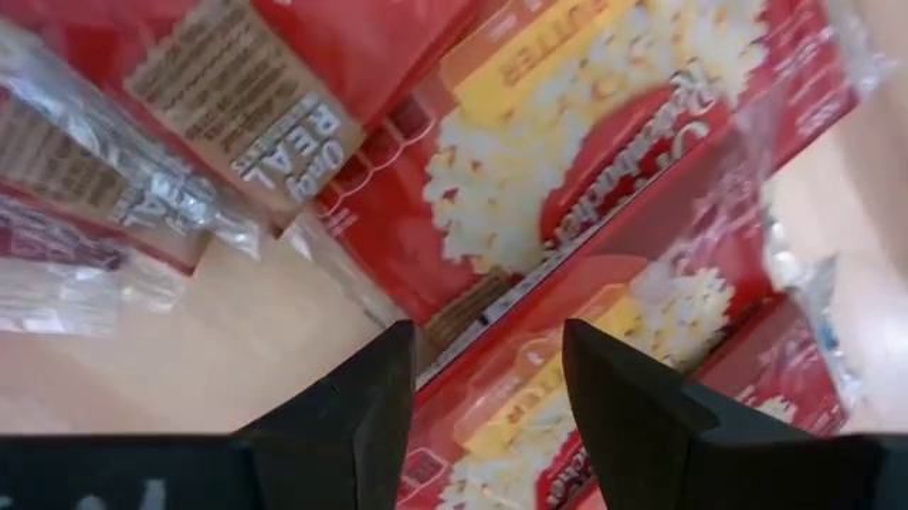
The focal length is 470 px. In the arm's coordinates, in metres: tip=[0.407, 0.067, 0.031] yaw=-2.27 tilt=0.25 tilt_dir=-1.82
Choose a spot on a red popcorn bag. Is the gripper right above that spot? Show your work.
Red popcorn bag: pixel (260, 80)
Where the gripper would land: (468, 297)
Gap right in the picture ≈ -0.049 m
Gap up in the picture ≈ 0.057 m
Picture right, in the arm's axes = (cos(yaw), sin(yaw)) = (cos(-2.27), sin(-2.27)) = (-0.644, -0.765)
Picture up, in the arm's axes = (-sin(yaw), cos(yaw)) = (0.765, -0.644)
Move = gap right · picture right + gap up · picture up = -0.049 · (-0.644, -0.765) + 0.057 · (0.765, -0.644) = (0.075, 0.001) m
Target = tip + move = (0.407, 0.067) + (0.075, 0.001) = (0.482, 0.068) m
Distance to move = √(0.075² + 0.001²) = 0.075 m
Lined up (within 0.02 m)? 0.075 ≥ 0.02, so no
